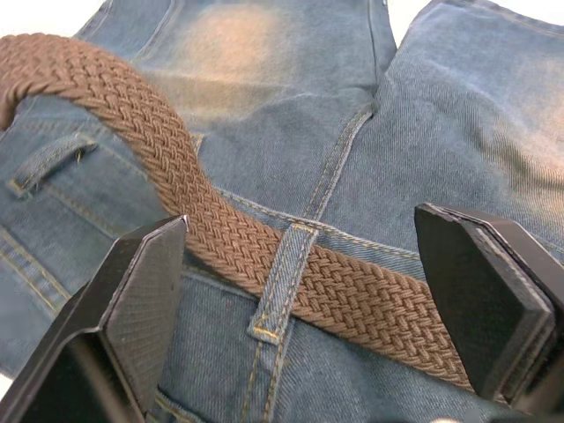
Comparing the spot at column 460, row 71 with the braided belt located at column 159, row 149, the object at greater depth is the spot at column 460, row 71.
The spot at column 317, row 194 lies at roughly 7.6 inches from the camera.
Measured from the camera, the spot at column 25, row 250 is 7.2 inches away.
